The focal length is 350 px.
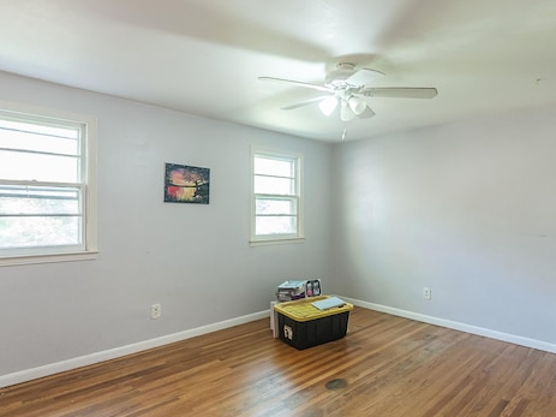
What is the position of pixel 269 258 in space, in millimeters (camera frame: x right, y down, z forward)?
(-90, 645, 4532)

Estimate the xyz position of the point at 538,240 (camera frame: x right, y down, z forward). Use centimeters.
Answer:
(259, 32, 328)

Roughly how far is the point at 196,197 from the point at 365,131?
225cm

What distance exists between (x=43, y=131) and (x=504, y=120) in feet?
14.2

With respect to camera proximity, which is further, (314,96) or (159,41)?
(314,96)

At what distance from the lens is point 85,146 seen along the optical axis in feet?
10.6

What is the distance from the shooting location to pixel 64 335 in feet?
10.2

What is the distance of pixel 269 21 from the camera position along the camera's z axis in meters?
1.94

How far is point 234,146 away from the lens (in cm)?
423

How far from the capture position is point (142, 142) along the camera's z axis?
11.6ft

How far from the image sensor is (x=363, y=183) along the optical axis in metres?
4.88

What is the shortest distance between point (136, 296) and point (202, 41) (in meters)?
2.43

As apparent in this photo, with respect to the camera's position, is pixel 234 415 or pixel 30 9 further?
pixel 234 415

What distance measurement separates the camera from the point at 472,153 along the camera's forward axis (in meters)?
3.77

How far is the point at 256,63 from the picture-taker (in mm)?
2482

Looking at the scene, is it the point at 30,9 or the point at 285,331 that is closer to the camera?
the point at 30,9

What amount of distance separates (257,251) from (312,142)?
5.81 ft

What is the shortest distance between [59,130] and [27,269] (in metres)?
1.17

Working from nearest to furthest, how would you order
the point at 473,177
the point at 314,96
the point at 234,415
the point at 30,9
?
the point at 30,9, the point at 234,415, the point at 314,96, the point at 473,177

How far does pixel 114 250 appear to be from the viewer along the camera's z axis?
133 inches

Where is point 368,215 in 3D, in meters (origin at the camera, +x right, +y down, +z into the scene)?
(1.27, 0.10, 4.82)

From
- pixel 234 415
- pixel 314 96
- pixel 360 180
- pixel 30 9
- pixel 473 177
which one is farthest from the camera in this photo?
pixel 360 180

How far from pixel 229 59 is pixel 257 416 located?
237 cm
